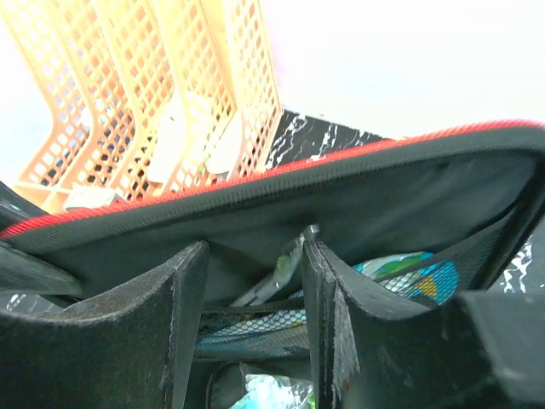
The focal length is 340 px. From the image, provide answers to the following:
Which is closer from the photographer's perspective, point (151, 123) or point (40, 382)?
point (40, 382)

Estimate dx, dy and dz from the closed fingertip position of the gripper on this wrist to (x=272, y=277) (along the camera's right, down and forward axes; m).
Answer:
(0.008, 0.017, 0.015)

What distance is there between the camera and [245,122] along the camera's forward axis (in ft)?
1.416

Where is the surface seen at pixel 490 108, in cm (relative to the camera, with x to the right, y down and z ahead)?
(27.7, -12.6, 42.2)

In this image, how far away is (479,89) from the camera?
411 millimetres

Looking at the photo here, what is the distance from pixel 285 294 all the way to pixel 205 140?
0.374 m

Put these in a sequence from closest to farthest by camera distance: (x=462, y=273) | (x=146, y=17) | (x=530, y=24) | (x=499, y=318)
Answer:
(x=499, y=318) → (x=462, y=273) → (x=530, y=24) → (x=146, y=17)

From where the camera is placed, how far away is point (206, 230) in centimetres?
13.7

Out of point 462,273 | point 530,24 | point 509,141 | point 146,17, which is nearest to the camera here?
point 509,141

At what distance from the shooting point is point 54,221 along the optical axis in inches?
4.98

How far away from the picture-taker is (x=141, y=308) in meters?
0.073

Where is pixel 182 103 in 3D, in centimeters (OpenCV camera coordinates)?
(-11.6, -13.3, 42.9)

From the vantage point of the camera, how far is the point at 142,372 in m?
0.072

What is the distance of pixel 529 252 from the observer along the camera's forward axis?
383mm

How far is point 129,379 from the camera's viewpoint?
0.066 meters

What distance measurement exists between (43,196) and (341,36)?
469 mm

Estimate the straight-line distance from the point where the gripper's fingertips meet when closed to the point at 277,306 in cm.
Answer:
4.7

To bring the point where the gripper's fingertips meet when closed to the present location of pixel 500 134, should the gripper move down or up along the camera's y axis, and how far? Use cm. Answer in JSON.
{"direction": "up", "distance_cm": 4.1}

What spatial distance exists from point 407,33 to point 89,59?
431mm

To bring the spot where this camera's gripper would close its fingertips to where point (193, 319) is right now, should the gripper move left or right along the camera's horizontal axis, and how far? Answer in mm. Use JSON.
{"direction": "left", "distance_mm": 20}

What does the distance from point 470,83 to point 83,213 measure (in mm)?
454

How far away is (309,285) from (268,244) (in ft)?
0.105

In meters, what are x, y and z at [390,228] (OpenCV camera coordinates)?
(0.052, 0.009, 0.149)

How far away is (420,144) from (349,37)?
0.399 m

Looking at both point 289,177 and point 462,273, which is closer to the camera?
point 289,177

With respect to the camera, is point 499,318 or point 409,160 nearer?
point 499,318

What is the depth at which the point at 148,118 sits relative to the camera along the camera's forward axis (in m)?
0.491
